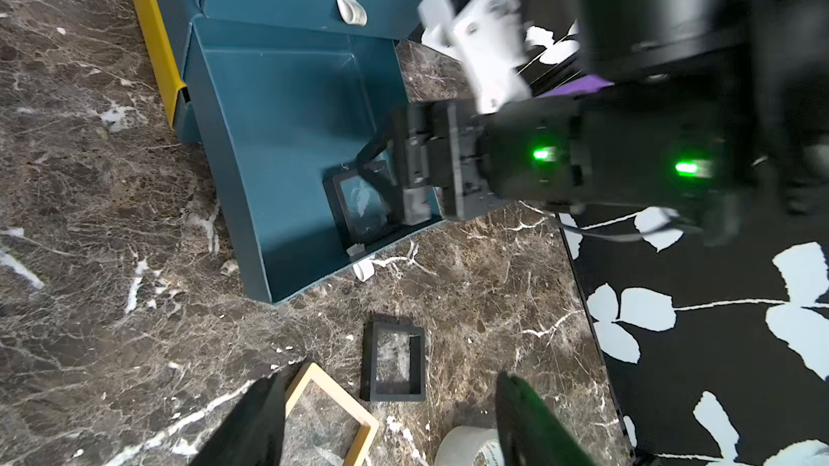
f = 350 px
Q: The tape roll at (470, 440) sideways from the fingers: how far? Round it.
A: right 8 cm
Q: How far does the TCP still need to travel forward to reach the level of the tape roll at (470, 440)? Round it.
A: ~16 cm
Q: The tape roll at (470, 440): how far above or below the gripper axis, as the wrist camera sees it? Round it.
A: down 29 cm
